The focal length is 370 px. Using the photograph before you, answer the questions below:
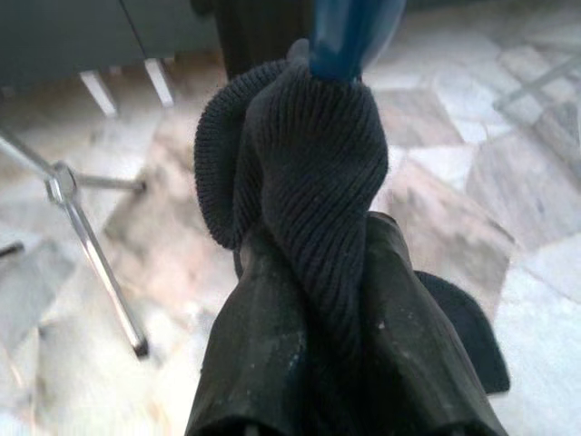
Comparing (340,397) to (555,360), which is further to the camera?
(555,360)

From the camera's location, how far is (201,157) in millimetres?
102

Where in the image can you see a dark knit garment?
[300,183]

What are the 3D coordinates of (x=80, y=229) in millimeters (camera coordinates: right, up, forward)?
(-365, -22, 629)

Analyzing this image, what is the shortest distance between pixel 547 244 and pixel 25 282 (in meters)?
1.163

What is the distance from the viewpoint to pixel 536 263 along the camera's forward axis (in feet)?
2.473

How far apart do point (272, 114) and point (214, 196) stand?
42mm

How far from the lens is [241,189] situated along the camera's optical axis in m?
0.086

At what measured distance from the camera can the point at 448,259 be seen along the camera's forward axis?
0.777m

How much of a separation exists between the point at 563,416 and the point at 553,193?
1.563ft

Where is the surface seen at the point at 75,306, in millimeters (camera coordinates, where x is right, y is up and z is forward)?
(-473, -197, 797)

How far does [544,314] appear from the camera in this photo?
0.694 meters

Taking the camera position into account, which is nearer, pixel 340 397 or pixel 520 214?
pixel 340 397

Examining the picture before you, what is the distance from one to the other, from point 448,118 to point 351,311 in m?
1.070

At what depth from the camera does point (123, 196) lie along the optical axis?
3.124 feet

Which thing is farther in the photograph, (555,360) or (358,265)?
(555,360)

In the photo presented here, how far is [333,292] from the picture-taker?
0.061 metres

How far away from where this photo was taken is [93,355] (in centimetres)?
73.4
